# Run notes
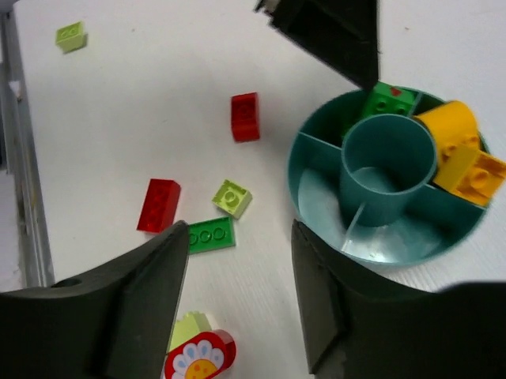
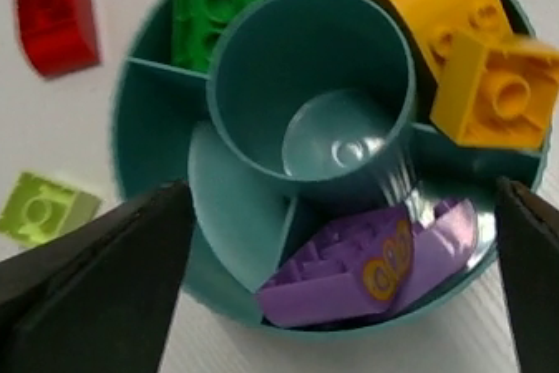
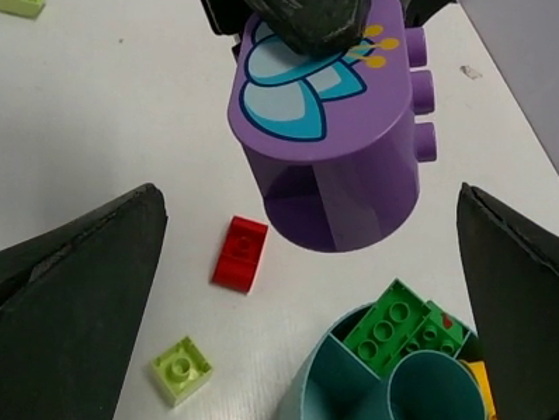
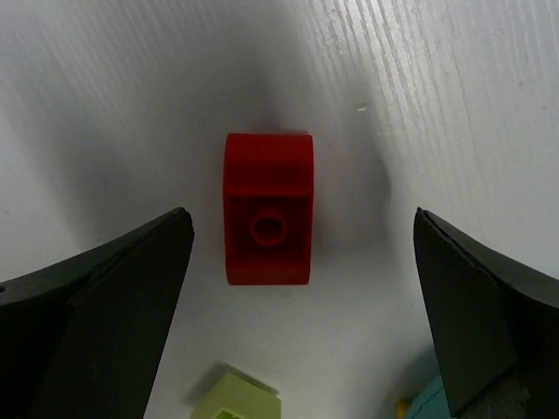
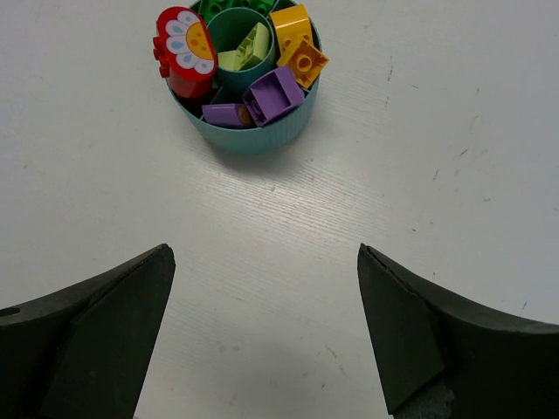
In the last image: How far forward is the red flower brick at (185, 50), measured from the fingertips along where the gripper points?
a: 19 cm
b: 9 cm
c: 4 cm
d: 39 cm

a

